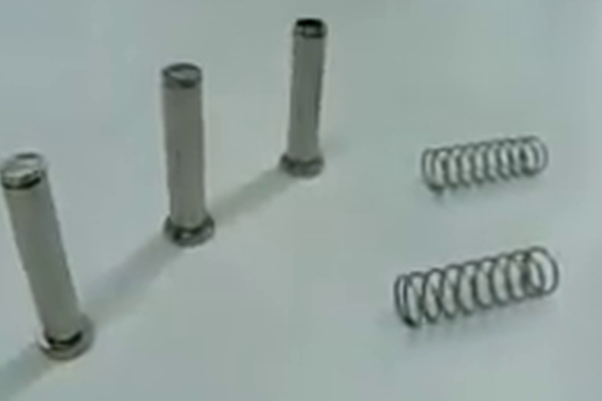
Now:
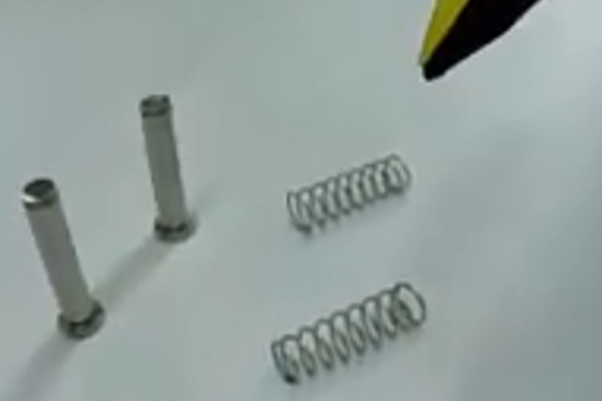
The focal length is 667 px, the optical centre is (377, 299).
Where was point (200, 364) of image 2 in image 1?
[312, 292]
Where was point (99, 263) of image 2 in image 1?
[217, 180]
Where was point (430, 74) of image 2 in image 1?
moved
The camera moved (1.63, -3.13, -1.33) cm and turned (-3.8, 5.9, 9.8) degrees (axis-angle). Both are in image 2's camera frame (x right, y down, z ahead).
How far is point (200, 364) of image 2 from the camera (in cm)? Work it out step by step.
Same point in image 1: (312, 292)
Lens distortion: small
With the camera's turn undone = (312, 292) rotated by (3.8, -5.9, -9.8) degrees = (238, 265)
Shift in y = 265 - 364 = -99 px
Pixels from centre = 265 - 299 = -34 px
Depth = (focal length × move down - pixels from centre × move ahead) / shift = (667 × (-3.13) - (-34) × (-1.33)) / (-99) = (-2087.71 - 45.22) / (-99) = -2132.93 / (-99) = 21.5 cm
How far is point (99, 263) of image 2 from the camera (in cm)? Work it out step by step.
Same point in image 1: (217, 180)
Lens distortion: too large to triangulate
Estimated depth ≈ 24.3 cm
